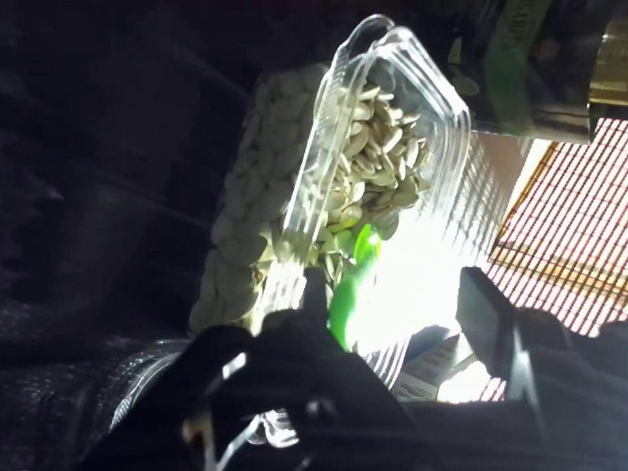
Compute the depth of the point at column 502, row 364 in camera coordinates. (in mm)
Maybe 136 mm.
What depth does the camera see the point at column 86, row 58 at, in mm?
Depth: 164 mm.
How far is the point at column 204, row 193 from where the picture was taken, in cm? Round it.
It's 22 cm away.
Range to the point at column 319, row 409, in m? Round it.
Its depth is about 0.10 m.
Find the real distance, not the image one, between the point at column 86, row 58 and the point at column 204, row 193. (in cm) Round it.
Looks like 8 cm.
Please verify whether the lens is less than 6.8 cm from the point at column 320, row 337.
no
